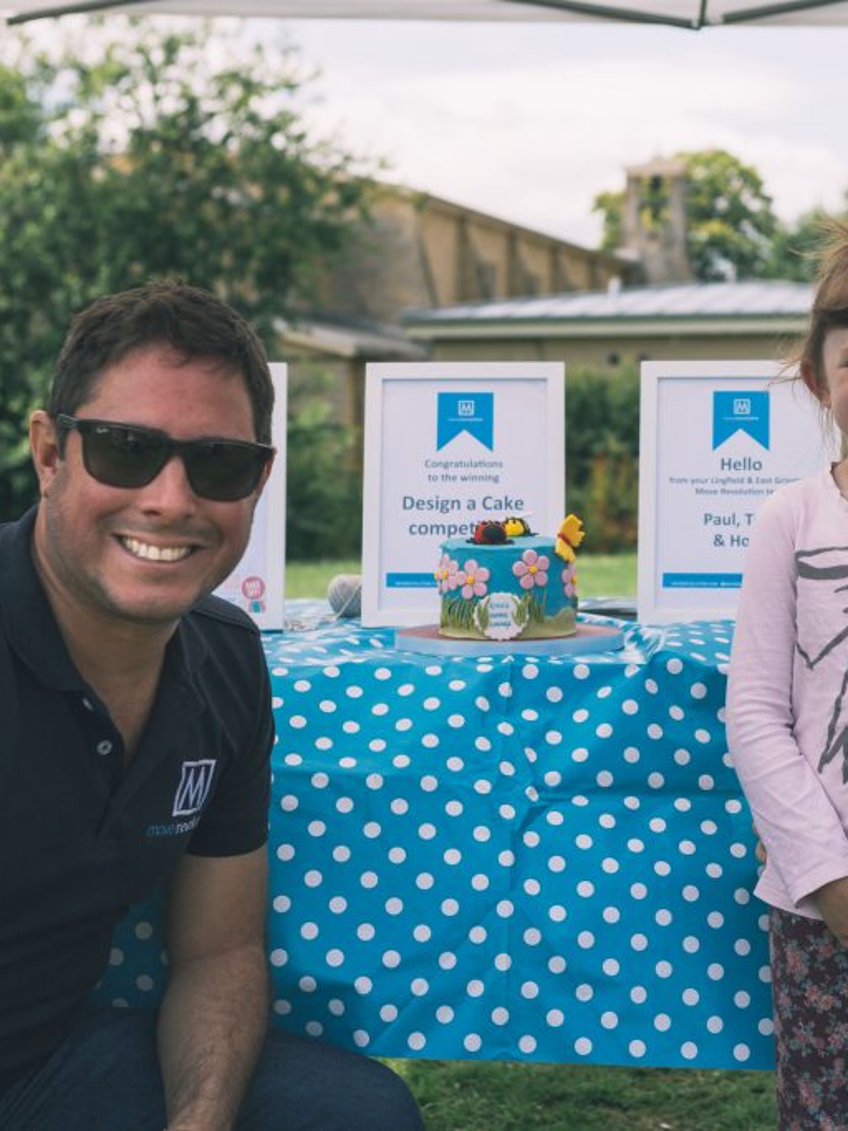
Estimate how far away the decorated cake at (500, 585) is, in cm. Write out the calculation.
Opposite edges: (433, 577), (576, 577)
True size ≈ 23.9 cm
Size in pixels = 576 − 433 = 143 px
Focal length ≈ 1480 px
Distance from the camera = focal length × true size ÷ size in pixels = 1480 × 23.9 ÷ 143 = 247.4 cm
